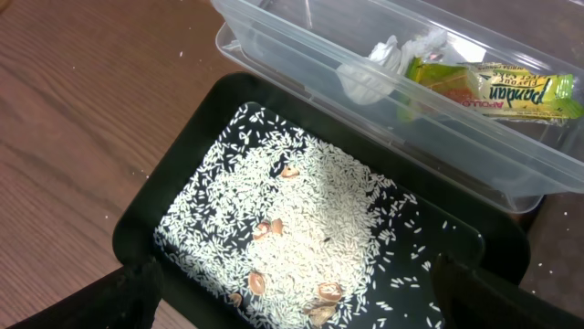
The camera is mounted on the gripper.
To grasp the black tray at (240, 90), the jaws have to slide left.
Only counting the approach direction, the black tray is forward of the fingertip plane by 206mm.
